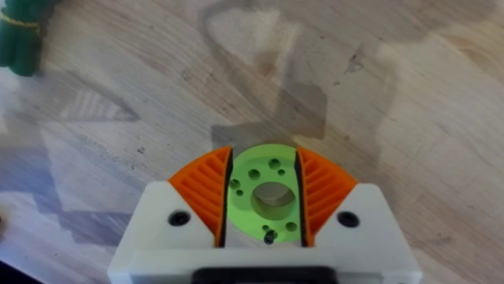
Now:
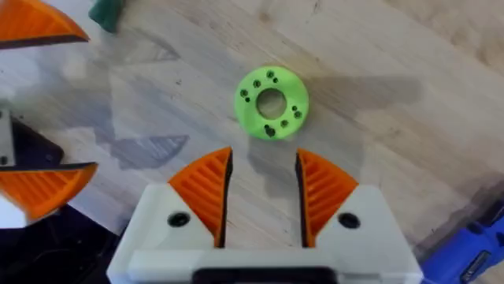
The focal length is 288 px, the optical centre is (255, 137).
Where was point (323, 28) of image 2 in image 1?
[361, 93]
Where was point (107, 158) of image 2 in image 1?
[57, 229]
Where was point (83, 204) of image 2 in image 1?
[34, 272]
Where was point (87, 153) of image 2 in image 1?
[30, 221]
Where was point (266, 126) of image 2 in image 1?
[265, 227]
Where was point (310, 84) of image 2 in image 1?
hidden
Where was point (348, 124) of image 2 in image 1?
hidden
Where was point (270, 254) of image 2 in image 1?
on the gripper
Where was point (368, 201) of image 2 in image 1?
on the gripper
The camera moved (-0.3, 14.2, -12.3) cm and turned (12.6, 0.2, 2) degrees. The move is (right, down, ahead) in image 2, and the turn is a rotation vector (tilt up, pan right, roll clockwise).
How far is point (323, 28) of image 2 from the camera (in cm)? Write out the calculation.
Match in image 1: (361, 93)
Lens distortion: small
With the camera's turn undone = (361, 93) rotated by (-12.6, -0.2, -2) degrees = (358, 153)
Disparity in y = 153 − 28 = 125 px
Pixels from centre = 153 − 137 = 16 px
Depth = (focal length × move down − pixels from centre × move ahead) ÷ disparity = (288 × 14.2 − 16 × (-12.3)) ÷ 125 = (4089.6 − (-196.8)) ÷ 125 = 4286.4 ÷ 125 = 34.3 cm
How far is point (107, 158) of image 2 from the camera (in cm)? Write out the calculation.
Match in image 1: (57, 229)
Lens distortion: small
With the camera's turn undone = (57, 229) rotated by (-12.6, -0.2, -2) degrees = (39, 314)
Disparity in y = 314 − 158 = 156 px
Pixels from centre = 314 − 137 = 177 px
Depth = (focal length × move down − pixels from centre × move ahead) ÷ disparity = (288 × 14.2 − 177 × (-12.3)) ÷ 156 = (4089.6 − (-2177.1)) ÷ 156 = 6266.7 ÷ 156 = 40.2 cm
